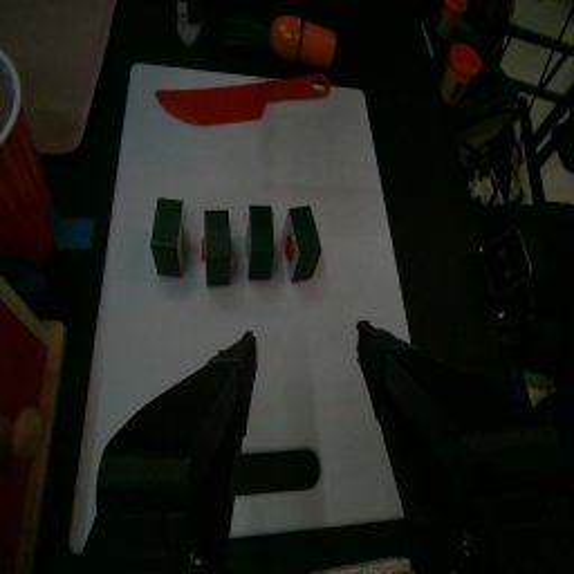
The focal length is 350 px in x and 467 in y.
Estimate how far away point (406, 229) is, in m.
0.356
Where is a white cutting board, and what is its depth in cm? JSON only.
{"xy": [364, 279], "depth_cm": 32.8}
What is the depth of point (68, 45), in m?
0.348
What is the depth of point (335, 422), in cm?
28.0
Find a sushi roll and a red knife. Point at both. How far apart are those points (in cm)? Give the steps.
Sushi roll: at (218, 250), depth ~ 26.9 cm
Red knife: at (247, 99), depth ~ 36.9 cm
Difference across the image ~ 12.8 cm
Depth difference = 36.9 - 26.9 = 10.0 cm
Distance = sqrt(difference across the image**2 + depth difference**2) = sqrt(12.8**2 + 10.0**2) = 16.2 cm
